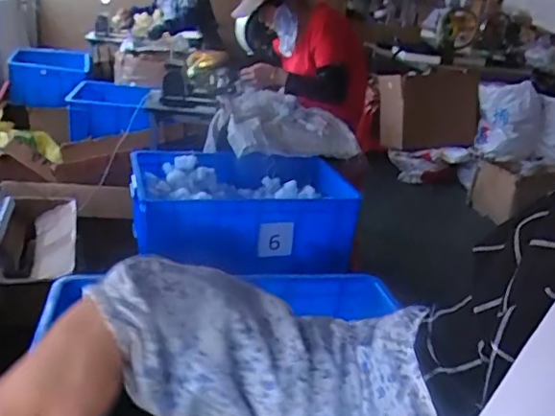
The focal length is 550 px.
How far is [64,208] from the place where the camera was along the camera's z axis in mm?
1795

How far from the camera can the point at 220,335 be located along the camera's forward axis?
32.4cm

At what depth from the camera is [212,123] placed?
1.94 m

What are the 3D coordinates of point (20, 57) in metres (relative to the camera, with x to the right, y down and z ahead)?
(-1.201, -0.703, 2.569)

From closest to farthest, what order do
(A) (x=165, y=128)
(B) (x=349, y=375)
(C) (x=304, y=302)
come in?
(B) (x=349, y=375)
(C) (x=304, y=302)
(A) (x=165, y=128)

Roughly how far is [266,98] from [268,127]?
0.604 feet

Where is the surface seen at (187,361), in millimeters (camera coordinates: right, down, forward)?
(-52, 89, 319)

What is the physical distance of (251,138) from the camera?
181.7 centimetres

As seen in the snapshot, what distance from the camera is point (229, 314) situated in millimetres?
330

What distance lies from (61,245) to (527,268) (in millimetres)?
1537

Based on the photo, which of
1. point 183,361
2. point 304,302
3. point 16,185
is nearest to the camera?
point 183,361

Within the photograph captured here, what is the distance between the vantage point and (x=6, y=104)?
8.437 feet

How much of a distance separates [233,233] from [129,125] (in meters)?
0.86

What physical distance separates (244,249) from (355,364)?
1.12 meters

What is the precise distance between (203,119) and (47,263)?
75.2 centimetres

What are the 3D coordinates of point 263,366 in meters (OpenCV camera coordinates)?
(-0.008, 0.096, 0.333)

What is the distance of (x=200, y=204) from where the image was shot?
133.9 cm

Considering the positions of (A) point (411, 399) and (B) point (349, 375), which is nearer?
(A) point (411, 399)

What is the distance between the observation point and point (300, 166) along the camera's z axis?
1850mm

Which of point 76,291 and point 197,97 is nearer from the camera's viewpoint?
point 76,291

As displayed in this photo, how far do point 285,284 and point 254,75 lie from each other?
1.08 meters

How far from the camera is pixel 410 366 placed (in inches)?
13.08

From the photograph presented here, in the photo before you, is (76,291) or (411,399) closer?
(411,399)
